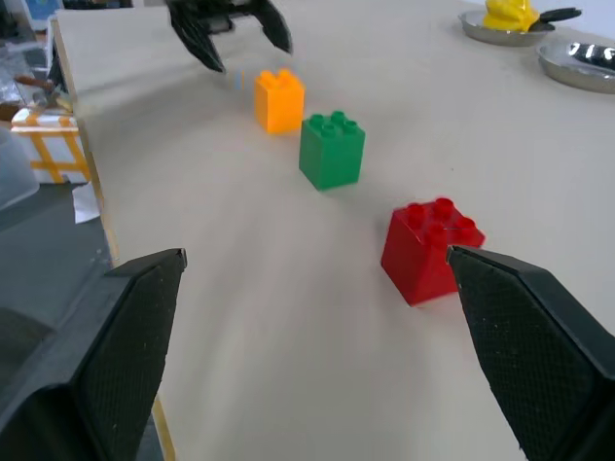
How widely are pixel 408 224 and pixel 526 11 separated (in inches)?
21.75

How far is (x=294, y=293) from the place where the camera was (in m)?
0.191

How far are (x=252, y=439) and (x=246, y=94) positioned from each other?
31.2 centimetres

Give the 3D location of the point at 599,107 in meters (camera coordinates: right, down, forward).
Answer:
(0.296, -0.125, 0.389)

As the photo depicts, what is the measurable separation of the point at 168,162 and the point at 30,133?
1311 mm

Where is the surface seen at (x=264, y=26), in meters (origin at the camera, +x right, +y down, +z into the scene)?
(-0.043, -0.204, 0.378)

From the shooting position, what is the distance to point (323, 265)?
206mm

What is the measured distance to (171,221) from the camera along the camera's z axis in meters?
0.226

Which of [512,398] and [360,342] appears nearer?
[512,398]

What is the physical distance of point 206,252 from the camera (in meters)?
0.208

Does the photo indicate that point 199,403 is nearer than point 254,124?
Yes

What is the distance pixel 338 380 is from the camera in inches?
6.19

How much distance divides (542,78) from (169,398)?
514 mm

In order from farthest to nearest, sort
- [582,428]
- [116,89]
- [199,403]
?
[116,89] > [199,403] > [582,428]

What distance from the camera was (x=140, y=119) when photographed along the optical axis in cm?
31.9

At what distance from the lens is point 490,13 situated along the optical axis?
0.574 metres

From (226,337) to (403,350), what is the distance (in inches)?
3.08

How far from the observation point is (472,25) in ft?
1.864

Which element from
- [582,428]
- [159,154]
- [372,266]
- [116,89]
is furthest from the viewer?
[116,89]

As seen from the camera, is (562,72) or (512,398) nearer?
(512,398)

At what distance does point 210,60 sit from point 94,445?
0.352 m

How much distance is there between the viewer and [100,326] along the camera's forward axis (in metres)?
0.061

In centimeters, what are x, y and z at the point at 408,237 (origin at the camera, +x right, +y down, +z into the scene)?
(4.6, 0.3, 17.7)
